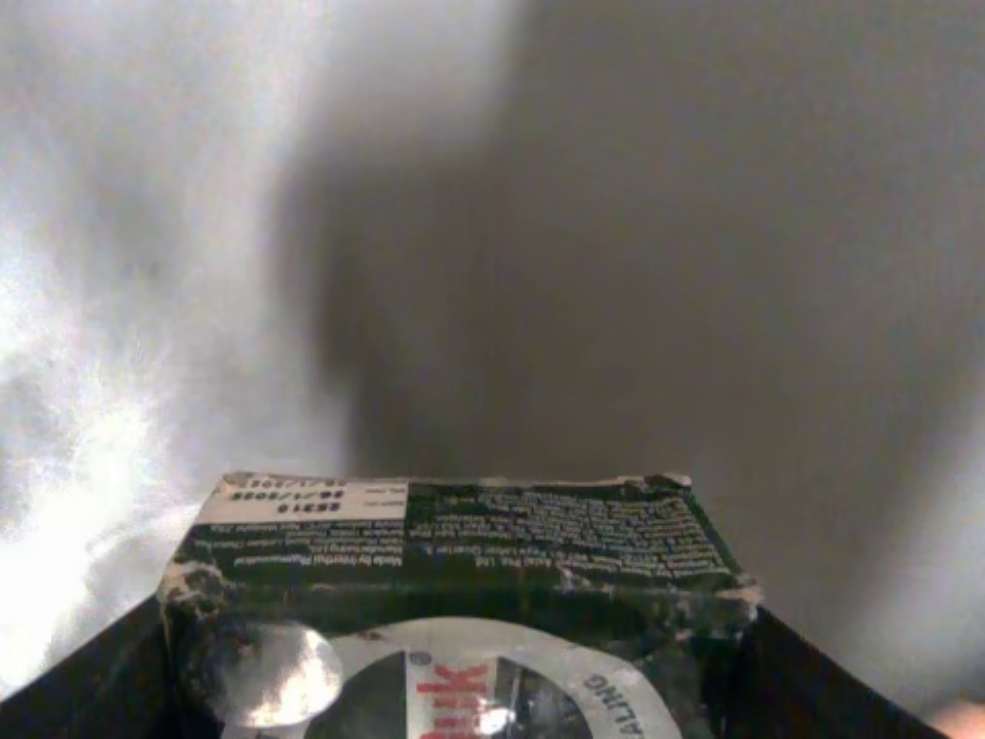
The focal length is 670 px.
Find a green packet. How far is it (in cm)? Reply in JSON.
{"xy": [417, 608], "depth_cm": 6.5}
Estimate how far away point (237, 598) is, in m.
0.065
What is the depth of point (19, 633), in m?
0.127
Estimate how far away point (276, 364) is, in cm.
11.9
